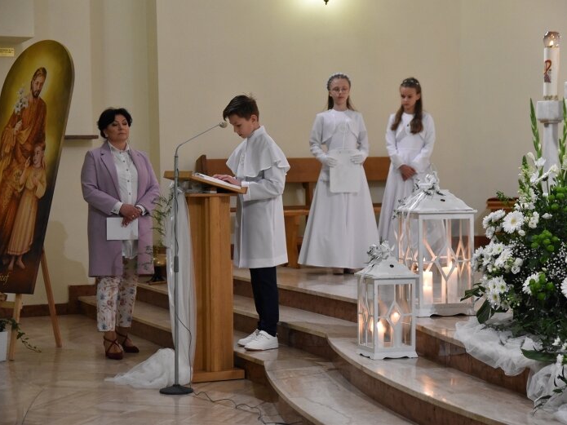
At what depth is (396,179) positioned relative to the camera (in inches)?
281

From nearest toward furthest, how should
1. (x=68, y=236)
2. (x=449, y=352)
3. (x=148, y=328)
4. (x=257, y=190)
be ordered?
(x=449, y=352)
(x=257, y=190)
(x=148, y=328)
(x=68, y=236)

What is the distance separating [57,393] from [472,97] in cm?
546

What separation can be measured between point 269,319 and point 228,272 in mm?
385

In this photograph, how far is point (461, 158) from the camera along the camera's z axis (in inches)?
354

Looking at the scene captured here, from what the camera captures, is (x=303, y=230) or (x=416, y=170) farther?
(x=303, y=230)

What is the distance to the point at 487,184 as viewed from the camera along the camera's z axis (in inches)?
355

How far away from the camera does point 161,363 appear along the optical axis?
5284mm

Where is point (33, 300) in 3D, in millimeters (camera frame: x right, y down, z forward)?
(-2152, 760, 7813)

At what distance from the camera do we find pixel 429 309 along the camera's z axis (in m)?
4.79

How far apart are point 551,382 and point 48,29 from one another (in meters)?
5.80

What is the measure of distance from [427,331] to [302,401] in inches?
28.2

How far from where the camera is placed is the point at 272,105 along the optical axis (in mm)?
8461

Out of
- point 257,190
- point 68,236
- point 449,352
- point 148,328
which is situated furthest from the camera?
point 68,236

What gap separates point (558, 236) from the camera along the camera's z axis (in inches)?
146

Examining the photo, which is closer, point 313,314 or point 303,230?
point 313,314

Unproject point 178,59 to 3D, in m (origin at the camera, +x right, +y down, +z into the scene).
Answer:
(-0.94, -1.36, 8.10)

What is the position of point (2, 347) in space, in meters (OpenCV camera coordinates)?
(-1.85, 0.88, 5.94)

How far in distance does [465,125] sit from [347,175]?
8.57 ft

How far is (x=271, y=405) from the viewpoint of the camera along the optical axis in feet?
15.5

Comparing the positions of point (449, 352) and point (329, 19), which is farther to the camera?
point (329, 19)

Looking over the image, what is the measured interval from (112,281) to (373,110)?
150 inches

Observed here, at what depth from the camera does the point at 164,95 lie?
8053mm
